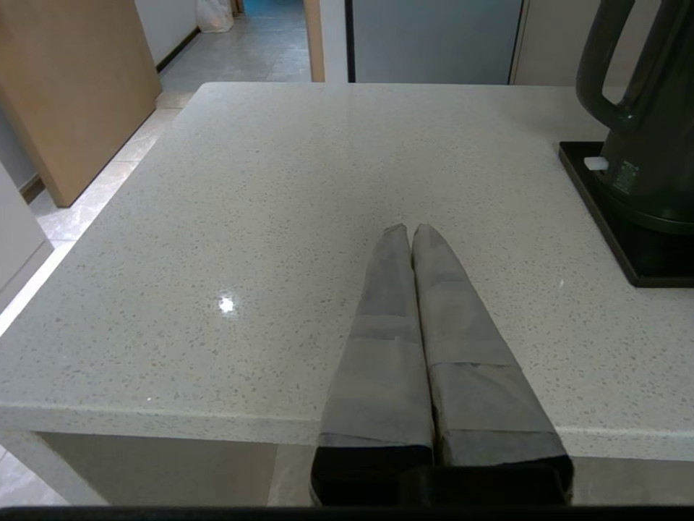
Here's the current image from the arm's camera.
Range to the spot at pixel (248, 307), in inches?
The depth of the spot at pixel (248, 307) is 15.9 in.
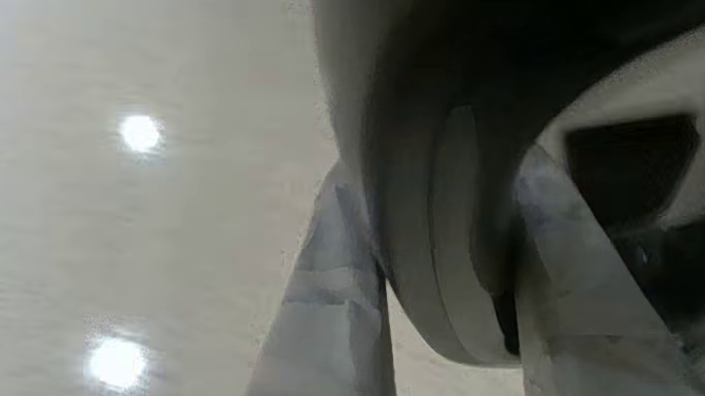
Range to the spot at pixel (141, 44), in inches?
The depth of the spot at pixel (141, 44) is 12.9 in.
